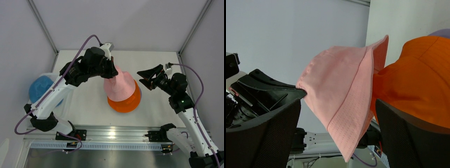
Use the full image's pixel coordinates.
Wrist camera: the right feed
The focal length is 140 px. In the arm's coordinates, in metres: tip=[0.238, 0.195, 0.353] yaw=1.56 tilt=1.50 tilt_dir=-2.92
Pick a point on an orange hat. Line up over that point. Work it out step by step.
Orange hat: at (415, 87)
Spot straight below the gripper: (430, 108)
Error right in the picture ≈ -0.005 m
Error up in the picture ≈ 0.032 m
Picture right, in the arm's axes = (cos(yaw), sin(yaw)) = (cos(1.56), sin(1.56)) = (0.011, 1.000)
Picture up, in the arm's axes = (-sin(yaw), cos(yaw)) = (-1.000, 0.011)
Move = error right × picture right + error up × picture up = -0.005 × (0.011, 1.000) + 0.032 × (-1.000, 0.011) = (-0.032, -0.005) m
Target = tip + move = (0.238, 0.195) + (-0.032, -0.005) = (0.206, 0.190) m
Distance to move = √((-0.032)² + (-0.005)²) = 0.032 m
Lined up before moving (within 0.02 m)? 0.032 ≥ 0.02, so no
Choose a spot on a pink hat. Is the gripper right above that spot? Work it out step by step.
Pink hat: at (345, 95)
Spot straight below the gripper: (430, 108)
Error right in the picture ≈ -0.058 m
Error up in the picture ≈ 0.030 m
Picture right, in the arm's axes = (cos(yaw), sin(yaw)) = (cos(1.56), sin(1.56)) = (0.011, 1.000)
Picture up, in the arm's axes = (-sin(yaw), cos(yaw)) = (-1.000, 0.011)
Move = error right × picture right + error up × picture up = -0.058 × (0.011, 1.000) + 0.030 × (-1.000, 0.011) = (-0.031, -0.058) m
Target = tip + move = (0.238, 0.195) + (-0.031, -0.058) = (0.207, 0.137) m
Distance to move = √((-0.031)² + (-0.058)²) = 0.066 m
Lined up (within 0.02 m)? 0.066 ≥ 0.02, so no
